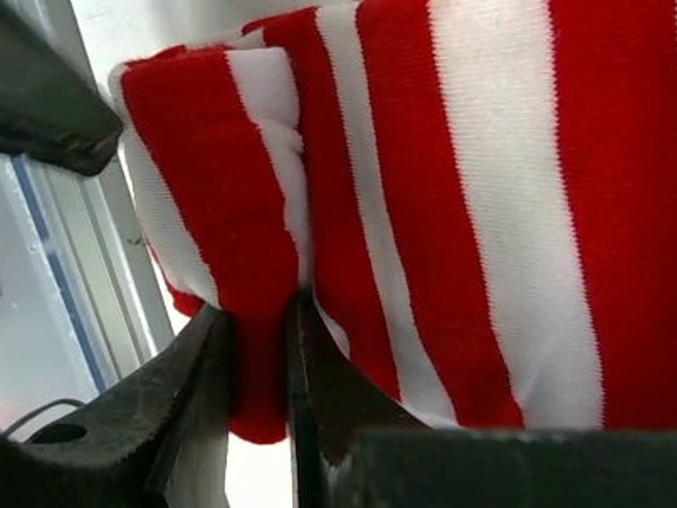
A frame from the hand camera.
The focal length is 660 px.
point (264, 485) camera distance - 23 centimeters
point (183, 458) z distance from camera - 8 centimeters
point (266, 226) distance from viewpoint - 12 centimeters
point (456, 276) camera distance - 11 centimeters
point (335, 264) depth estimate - 13 centimeters
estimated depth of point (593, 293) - 10 centimeters
